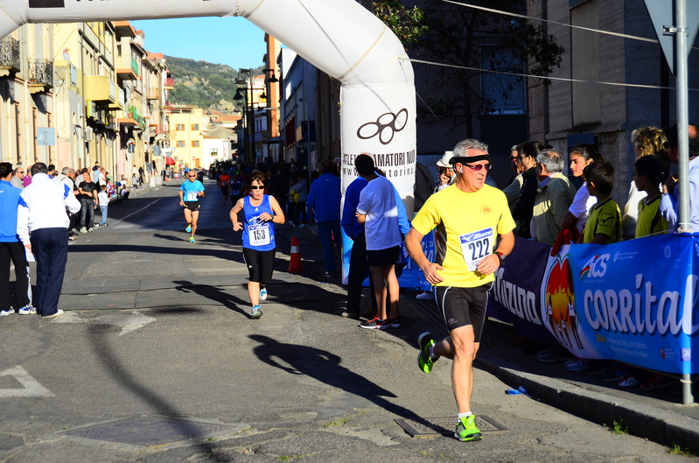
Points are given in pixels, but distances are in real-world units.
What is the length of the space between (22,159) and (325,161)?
23.8 meters

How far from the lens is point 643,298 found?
5.56 m

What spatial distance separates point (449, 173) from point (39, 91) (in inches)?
1215

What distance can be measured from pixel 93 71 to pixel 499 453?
55.6 meters

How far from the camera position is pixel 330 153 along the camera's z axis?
125ft

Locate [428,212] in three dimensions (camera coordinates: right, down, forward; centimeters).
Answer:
(51, -13, 539)

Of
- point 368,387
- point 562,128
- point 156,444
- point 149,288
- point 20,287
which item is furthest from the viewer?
point 562,128

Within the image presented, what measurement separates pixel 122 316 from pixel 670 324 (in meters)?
6.69

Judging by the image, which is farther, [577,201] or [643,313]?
[577,201]

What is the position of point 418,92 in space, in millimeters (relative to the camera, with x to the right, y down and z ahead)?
(1964, -3952, 23547)

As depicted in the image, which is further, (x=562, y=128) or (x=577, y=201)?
(x=562, y=128)

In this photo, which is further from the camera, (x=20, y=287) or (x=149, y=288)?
(x=149, y=288)

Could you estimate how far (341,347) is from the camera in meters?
8.21

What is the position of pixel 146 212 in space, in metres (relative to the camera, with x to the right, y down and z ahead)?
(-8.70, -0.83, 35.53)

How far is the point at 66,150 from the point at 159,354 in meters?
38.6

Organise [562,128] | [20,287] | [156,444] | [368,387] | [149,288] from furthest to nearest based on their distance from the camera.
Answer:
[562,128] > [149,288] > [20,287] > [368,387] > [156,444]

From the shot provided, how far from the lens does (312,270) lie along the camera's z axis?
46.9 ft

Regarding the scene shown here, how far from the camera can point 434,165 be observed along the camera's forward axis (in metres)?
24.2

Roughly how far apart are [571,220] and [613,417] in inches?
87.1

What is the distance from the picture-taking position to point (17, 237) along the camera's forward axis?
10.1 meters

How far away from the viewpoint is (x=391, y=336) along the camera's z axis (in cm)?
868

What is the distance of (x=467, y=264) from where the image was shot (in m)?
5.34

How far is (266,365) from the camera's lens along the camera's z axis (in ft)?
24.5
